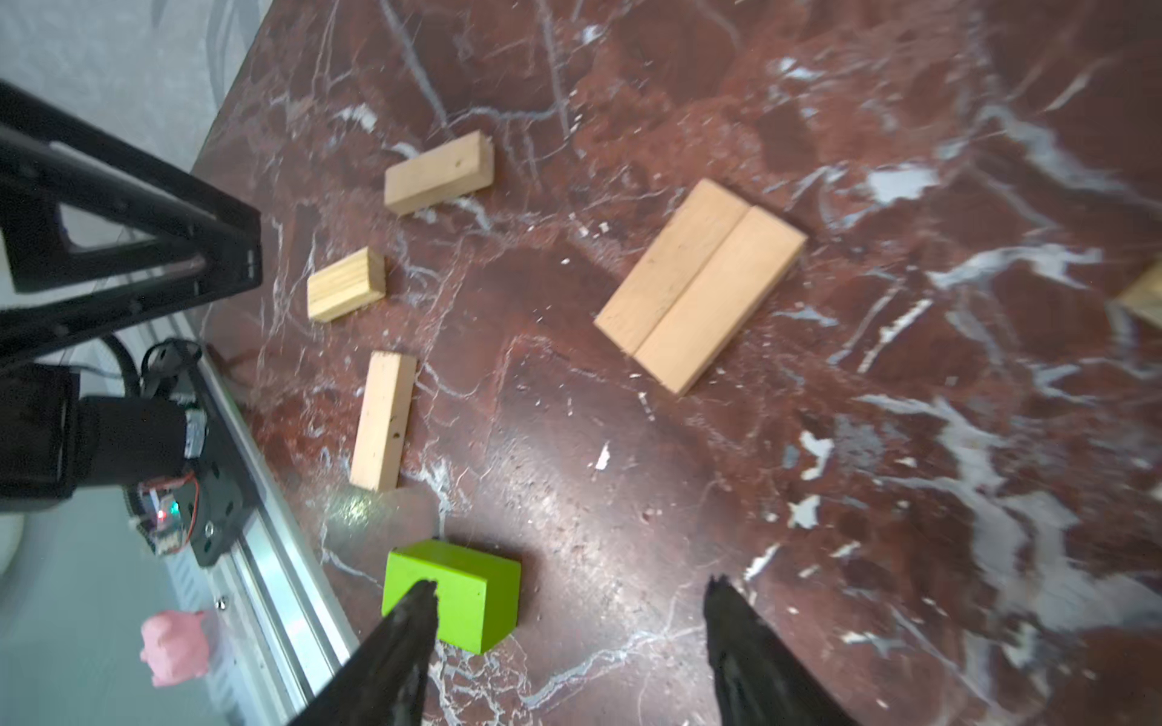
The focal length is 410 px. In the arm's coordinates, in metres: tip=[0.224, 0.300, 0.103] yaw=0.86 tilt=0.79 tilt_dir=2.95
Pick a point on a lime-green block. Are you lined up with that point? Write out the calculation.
Lime-green block: pixel (478, 581)
Going straight down, the gripper lands at: (659, 528)
Gap right in the image ≈ -0.075 m
Gap up in the image ≈ -0.022 m
Image right, in the arm's axes = (cos(yaw), sin(yaw)) = (cos(0.86), sin(0.86)) = (0.652, 0.758)
Image up, in the arm's axes = (-sin(yaw), cos(yaw)) = (-0.758, 0.652)
Move = gap right × image right + gap up × image up = -0.075 × (0.652, 0.758) + (-0.022) × (-0.758, 0.652) = (-0.032, -0.071) m
Goal = tip + move = (0.224, 0.300) + (-0.032, -0.071) = (0.192, 0.229) m
Distance to move = √((-0.032)² + (-0.071)²) = 0.078 m
Lined up (within 0.02 m)? 0.078 ≥ 0.02, so no
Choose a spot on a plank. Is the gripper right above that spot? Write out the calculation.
Plank: pixel (348, 283)
Going straight down, the gripper lands at: (659, 528)
Gap right in the image ≈ -0.196 m
Gap up in the image ≈ 0.134 m
Image right, in the arm's axes = (cos(yaw), sin(yaw)) = (cos(0.86), sin(0.86)) = (0.652, 0.758)
Image up, in the arm's axes = (-sin(yaw), cos(yaw)) = (-0.758, 0.652)
Move = gap right × image right + gap up × image up = -0.196 × (0.652, 0.758) + 0.134 × (-0.758, 0.652) = (-0.229, -0.061) m
Goal = tip + move = (0.224, 0.300) + (-0.229, -0.061) = (-0.005, 0.239) m
Distance to move = √((-0.229)² + (-0.061)²) = 0.237 m
Lined up (within 0.02 m)? 0.237 ≥ 0.02, so no
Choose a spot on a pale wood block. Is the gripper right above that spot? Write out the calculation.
Pale wood block: pixel (756, 253)
Going straight down, the gripper lands at: (659, 528)
Gap right in the image ≈ 0.048 m
Gap up in the image ≈ 0.103 m
Image right, in the arm's axes = (cos(yaw), sin(yaw)) = (cos(0.86), sin(0.86)) = (0.652, 0.758)
Image up, in the arm's axes = (-sin(yaw), cos(yaw)) = (-0.758, 0.652)
Move = gap right × image right + gap up × image up = 0.048 × (0.652, 0.758) + 0.103 × (-0.758, 0.652) = (-0.047, 0.104) m
Goal = tip + move = (0.224, 0.300) + (-0.047, 0.104) = (0.177, 0.404) m
Distance to move = √((-0.047)² + 0.104²) = 0.114 m
Lined up (within 0.02 m)? 0.114 ≥ 0.02, so no
